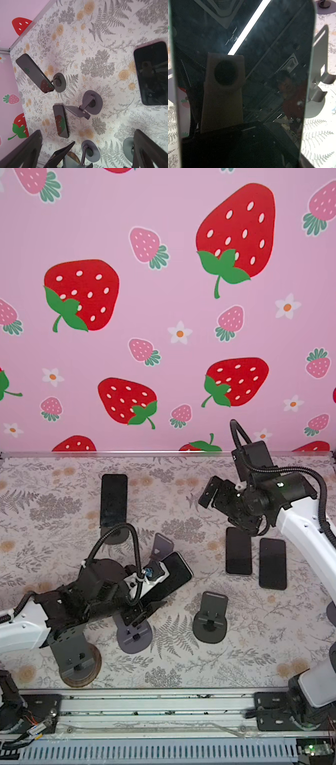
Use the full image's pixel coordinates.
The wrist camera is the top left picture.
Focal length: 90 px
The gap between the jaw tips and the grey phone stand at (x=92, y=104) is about 10 in.
